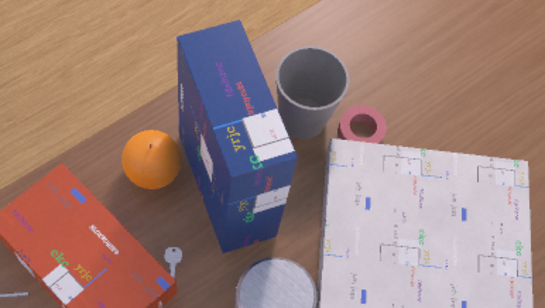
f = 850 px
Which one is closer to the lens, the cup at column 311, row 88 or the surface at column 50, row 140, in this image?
The cup at column 311, row 88
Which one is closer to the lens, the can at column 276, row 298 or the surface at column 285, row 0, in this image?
The can at column 276, row 298
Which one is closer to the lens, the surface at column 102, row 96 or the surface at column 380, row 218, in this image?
The surface at column 380, row 218
